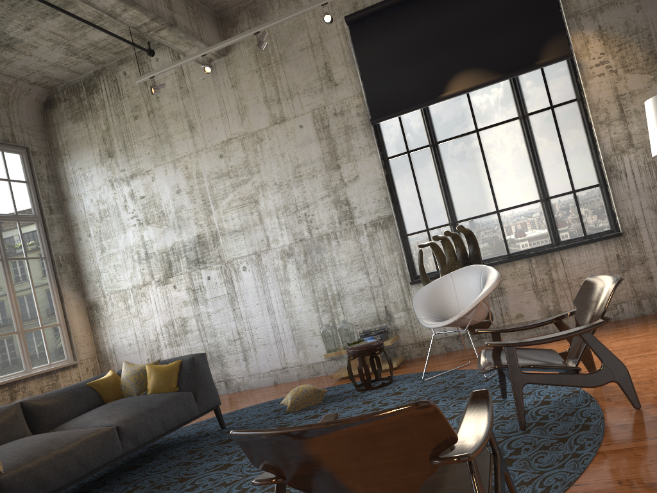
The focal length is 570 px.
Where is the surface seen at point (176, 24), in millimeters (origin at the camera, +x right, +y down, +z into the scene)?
(-1845, -2915, 6887)

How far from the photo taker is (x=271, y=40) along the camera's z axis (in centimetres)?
779

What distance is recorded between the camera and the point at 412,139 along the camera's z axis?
7324 mm

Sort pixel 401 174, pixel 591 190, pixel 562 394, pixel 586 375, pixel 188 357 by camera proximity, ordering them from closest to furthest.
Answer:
pixel 586 375 → pixel 562 394 → pixel 188 357 → pixel 591 190 → pixel 401 174

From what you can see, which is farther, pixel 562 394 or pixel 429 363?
pixel 429 363

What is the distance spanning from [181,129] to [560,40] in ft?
17.0

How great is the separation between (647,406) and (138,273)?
7.16m

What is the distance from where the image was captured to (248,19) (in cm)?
789

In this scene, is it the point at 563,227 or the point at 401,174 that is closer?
the point at 563,227

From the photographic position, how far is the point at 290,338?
7909mm

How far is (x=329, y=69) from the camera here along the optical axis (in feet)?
24.7

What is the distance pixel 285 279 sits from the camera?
25.9 ft

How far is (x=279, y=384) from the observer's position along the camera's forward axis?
791 centimetres

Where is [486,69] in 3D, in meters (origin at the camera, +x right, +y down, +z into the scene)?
(1.90, -2.36, 6.86)

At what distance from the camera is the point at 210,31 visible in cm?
772

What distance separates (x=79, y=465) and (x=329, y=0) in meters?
5.30

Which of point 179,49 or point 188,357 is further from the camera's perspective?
point 179,49

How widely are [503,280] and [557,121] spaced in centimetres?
199

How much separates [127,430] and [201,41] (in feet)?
16.7

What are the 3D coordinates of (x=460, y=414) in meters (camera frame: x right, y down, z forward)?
(0.99, 1.13, 4.29)

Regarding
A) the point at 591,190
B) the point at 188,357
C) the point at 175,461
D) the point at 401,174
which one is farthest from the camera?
the point at 401,174

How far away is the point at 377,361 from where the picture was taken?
6.41 metres

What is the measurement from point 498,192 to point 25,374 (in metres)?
6.74
